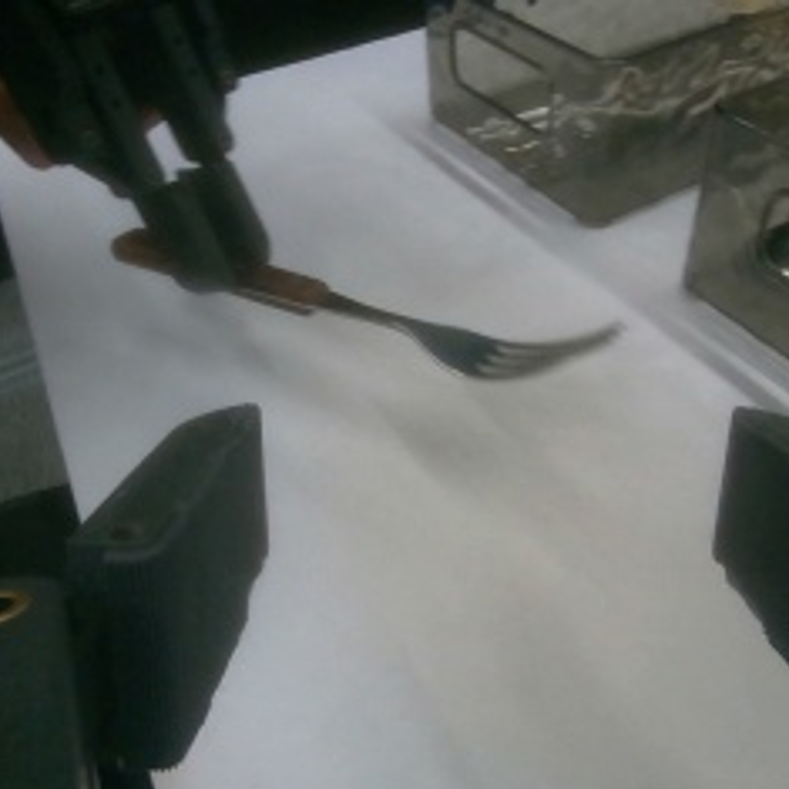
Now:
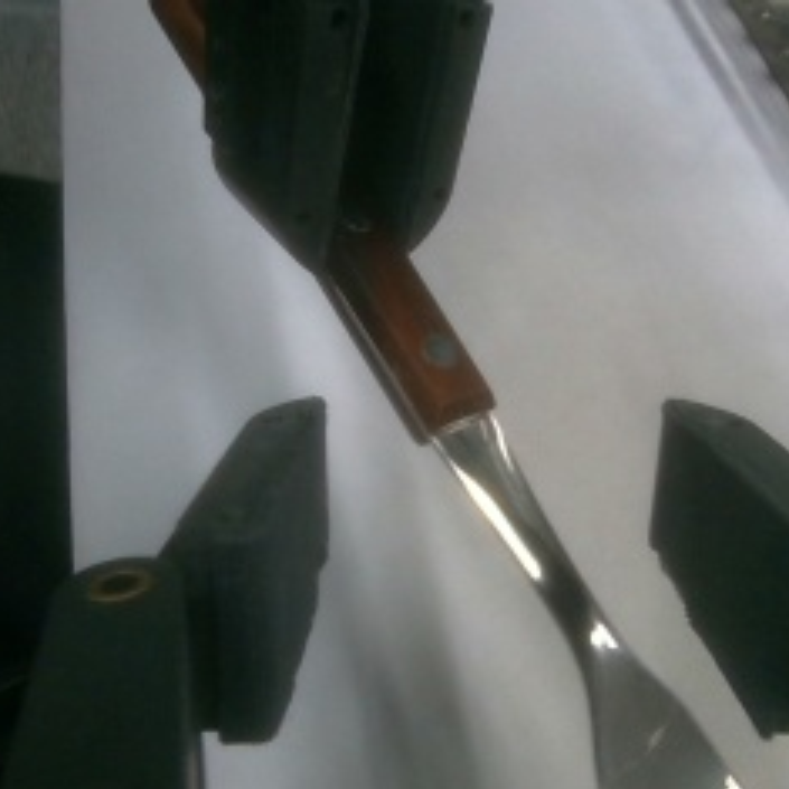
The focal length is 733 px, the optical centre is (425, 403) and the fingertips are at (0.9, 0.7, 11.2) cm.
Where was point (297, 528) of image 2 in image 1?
[214, 543]
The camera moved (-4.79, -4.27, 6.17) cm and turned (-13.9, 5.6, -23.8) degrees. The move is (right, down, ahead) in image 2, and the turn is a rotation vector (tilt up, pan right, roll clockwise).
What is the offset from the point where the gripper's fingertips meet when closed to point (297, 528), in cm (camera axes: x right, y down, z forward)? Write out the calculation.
Same point in image 1: (214, 543)
Lens distortion: small
With the camera's turn undone = (214, 543) rotated by (13.9, -5.6, 23.8) degrees = (133, 255)
Parallax in y = 255 - 528 = -273 px
Pixels from centre = 255 - 403 = -148 px
Depth = (focal length · move down - pixels from centre · move ahead) / parallax = (733 · (-4.27) - (-148) · 6.17) / (-273) = (-3129.91 - (-913.16)) / (-273) = -2216.75 / (-273) = 8.1 cm
Right of the camera = (x - centre x) · depth / focal length = (297 - 425) · 8.1 / 733 = -1.4 cm
Down from the camera = (y - centre y) · depth / focal length = (528 - 403) · 8.1 / 733 = 1.4 cm
From the fingertips = (right, down, depth) - fingertips = (-1.4, 1.4, 8.1) - (0.9, 0.7, 11.2) = (-2.3, 0.7, -3.1) cm
Between the fingers? maybe
